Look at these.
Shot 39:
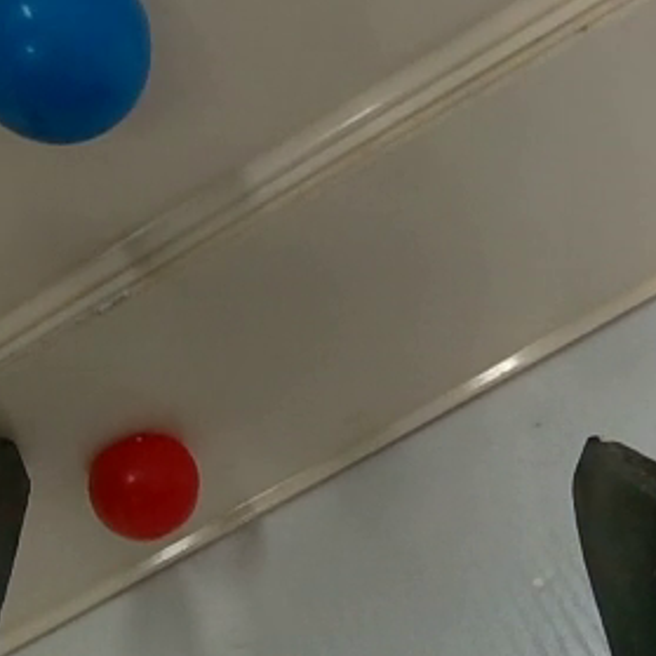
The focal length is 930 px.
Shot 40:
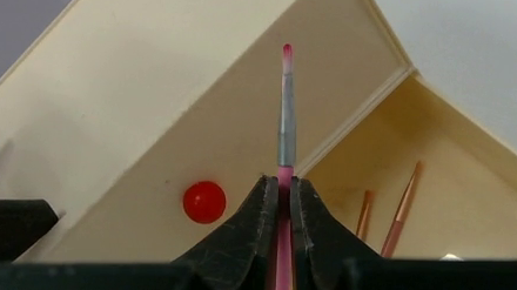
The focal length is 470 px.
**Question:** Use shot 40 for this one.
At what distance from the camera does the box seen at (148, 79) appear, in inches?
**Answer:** 8.1 inches

